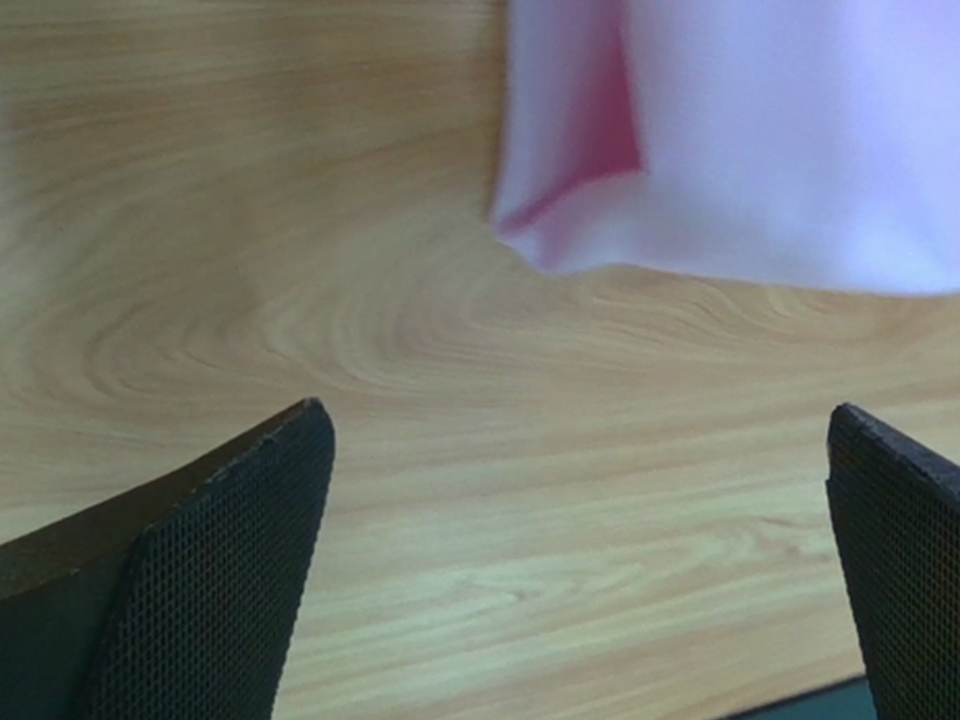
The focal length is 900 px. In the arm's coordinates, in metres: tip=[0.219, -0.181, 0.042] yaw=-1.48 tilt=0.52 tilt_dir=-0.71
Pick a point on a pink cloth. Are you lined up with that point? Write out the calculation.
Pink cloth: at (927, 42)
Spot straight below the gripper: (496, 296)
Offset right in the image ≈ 0.073 m
Offset up in the image ≈ 0.054 m
Image right, in the arm's axes = (cos(yaw), sin(yaw)) = (cos(-1.48), sin(-1.48)) = (0.091, -0.996)
Image up, in the arm's axes = (-sin(yaw), cos(yaw)) = (0.996, 0.091)
Move = offset right × image right + offset up × image up = 0.073 × (0.091, -0.996) + 0.054 × (0.996, 0.091) = (0.060, -0.068) m
Target = tip + move = (0.219, -0.181) + (0.060, -0.068) = (0.279, -0.249) m
Distance to move = √(0.060² + (-0.068)²) = 0.091 m
Lined up (within 0.02 m)? 0.091 ≥ 0.02, so no
